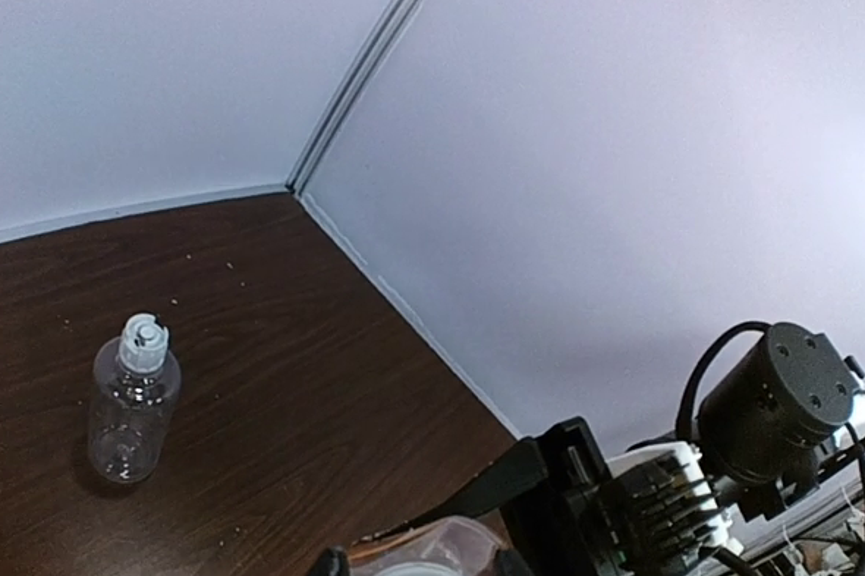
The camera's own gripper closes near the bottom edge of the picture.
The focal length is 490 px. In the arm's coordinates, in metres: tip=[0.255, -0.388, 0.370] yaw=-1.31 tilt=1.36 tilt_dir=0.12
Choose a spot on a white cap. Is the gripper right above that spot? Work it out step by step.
White cap: at (142, 349)
Where the gripper would land: (420, 572)
Gap right in the image ≈ -0.101 m
Gap up in the image ≈ 0.170 m
Image right, in the arm's axes = (cos(yaw), sin(yaw)) = (cos(-1.31), sin(-1.31)) = (0.258, -0.966)
Image up, in the arm's axes = (-sin(yaw), cos(yaw)) = (0.966, 0.258)
Move = gap right · image right + gap up · image up = -0.101 · (0.258, -0.966) + 0.170 · (0.966, 0.258) = (0.138, 0.141) m
New position = tip + move = (0.255, -0.388) + (0.138, 0.141) = (0.393, -0.247) m
Distance to move = √(0.138² + 0.141²) = 0.197 m
Lined up (within 0.02 m)? 0.197 ≥ 0.02, so no
